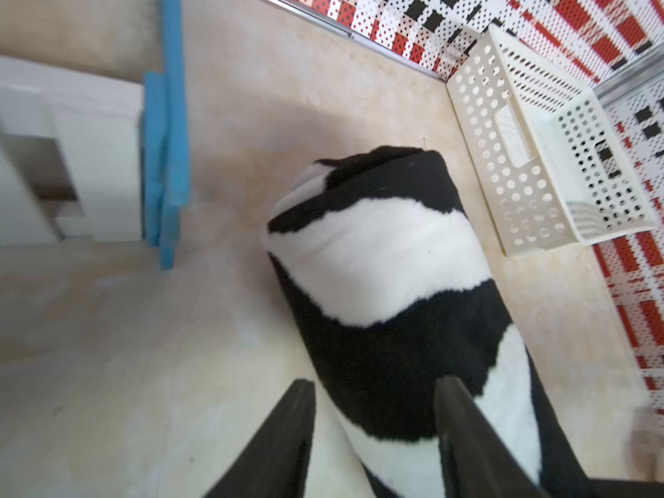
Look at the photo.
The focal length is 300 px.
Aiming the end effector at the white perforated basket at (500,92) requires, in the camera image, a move up.
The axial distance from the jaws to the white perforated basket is 304 mm.
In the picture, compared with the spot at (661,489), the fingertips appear higher.
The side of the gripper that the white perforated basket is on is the right.
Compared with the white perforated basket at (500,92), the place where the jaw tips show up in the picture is lower.
